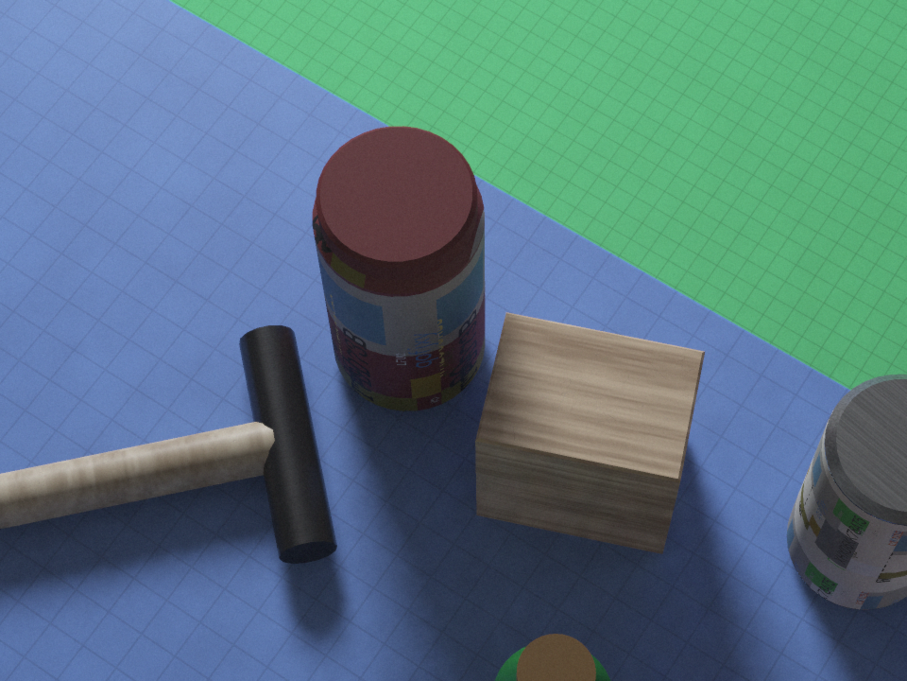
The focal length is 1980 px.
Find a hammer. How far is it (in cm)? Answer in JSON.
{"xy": [206, 461], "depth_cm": 91.0}
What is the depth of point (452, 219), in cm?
81.6
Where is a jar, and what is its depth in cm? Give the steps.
Position in the image: (402, 266)
Opposite edges: (320, 269), (484, 267)
Span in pixels = sqrt((484 - 320)**2 + (269 - 267)**2) = 164 px
Real span ~ 7.1 cm
Distance = focal length * real span / span in pixels = 1980 * 7.1 / 164 = 85.7 cm
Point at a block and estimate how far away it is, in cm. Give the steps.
Position in the image: (585, 431)
Opposite edges: (482, 412), (685, 453)
Span in pixels = sqrt((685 - 482)**2 + (453 - 412)**2) = 207 px
Real span ~ 8.7 cm
Distance = focal length * real span / span in pixels = 1980 * 8.7 / 207 = 83.2 cm
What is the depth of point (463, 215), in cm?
81.7
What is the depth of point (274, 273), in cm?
97.6
